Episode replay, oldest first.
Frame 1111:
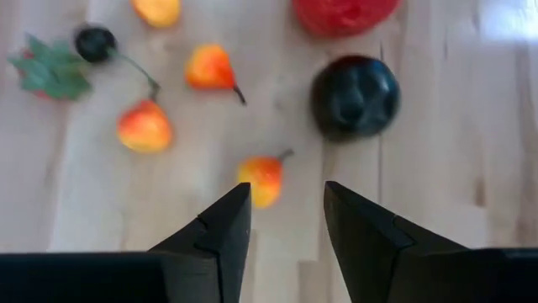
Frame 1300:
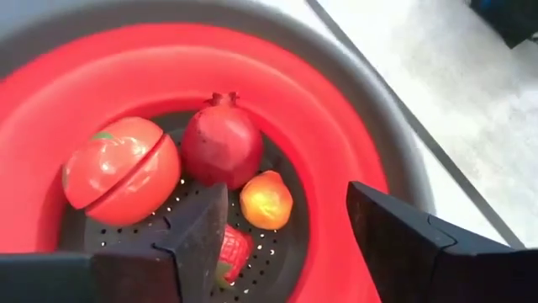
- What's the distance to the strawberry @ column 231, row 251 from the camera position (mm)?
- 140 mm.
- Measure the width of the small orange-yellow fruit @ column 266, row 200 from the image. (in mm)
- 29 mm.
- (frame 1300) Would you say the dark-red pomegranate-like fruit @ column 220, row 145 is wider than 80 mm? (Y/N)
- N.
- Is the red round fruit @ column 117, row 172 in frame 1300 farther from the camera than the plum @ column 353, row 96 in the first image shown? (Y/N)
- N.
